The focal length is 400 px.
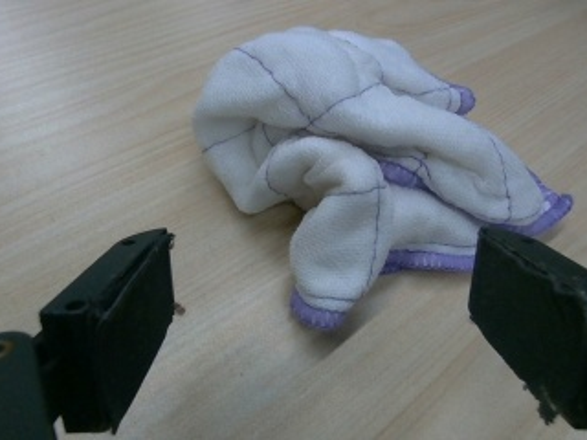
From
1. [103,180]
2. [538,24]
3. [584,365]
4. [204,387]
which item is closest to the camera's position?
[584,365]

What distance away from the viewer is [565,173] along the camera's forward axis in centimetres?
19.9

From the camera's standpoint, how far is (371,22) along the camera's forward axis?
271 millimetres

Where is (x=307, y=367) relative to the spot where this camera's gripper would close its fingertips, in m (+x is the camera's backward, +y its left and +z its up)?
(-0.013, 0.005, -0.039)

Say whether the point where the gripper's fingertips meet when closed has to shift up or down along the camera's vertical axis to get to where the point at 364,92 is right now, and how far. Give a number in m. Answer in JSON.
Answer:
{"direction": "up", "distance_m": 0.050}

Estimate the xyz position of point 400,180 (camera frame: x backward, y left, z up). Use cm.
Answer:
(-14.5, -3.9, 1.4)

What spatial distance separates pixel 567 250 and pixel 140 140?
0.631 feet

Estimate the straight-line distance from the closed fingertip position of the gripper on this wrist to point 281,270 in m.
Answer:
0.04

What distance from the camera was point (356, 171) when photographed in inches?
4.97

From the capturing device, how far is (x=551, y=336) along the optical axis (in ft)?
0.23

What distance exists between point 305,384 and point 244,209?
6.6cm

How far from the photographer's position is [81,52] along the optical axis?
0.21 metres

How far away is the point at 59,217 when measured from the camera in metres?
0.15

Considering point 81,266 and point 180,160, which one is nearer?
point 81,266

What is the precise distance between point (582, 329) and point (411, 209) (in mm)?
85

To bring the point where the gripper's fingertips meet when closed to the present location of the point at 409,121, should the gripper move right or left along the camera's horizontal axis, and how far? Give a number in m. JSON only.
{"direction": "right", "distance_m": 0.030}

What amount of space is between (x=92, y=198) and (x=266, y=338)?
8.9 cm

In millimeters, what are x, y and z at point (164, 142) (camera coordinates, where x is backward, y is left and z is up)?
(-180, 59, 35)

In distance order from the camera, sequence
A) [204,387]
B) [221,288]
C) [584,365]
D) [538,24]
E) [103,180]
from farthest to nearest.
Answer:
[538,24]
[103,180]
[221,288]
[204,387]
[584,365]

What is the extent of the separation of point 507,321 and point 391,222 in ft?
0.18

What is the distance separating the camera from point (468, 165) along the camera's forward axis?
14.3cm

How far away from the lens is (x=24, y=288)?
5.15 inches

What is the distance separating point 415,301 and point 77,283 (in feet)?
0.37

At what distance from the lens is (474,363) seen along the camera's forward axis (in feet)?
0.44

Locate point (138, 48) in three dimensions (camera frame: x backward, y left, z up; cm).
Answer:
(-22.3, 8.7, 9.6)

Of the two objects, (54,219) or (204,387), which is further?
(54,219)

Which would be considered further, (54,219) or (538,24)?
(538,24)
